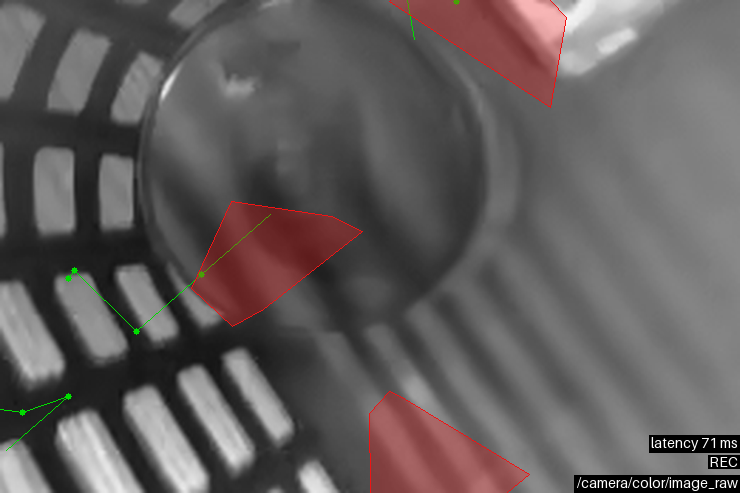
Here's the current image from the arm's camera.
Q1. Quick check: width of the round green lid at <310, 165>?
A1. about 6.8 cm

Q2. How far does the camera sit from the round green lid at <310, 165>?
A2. about 17.2 cm

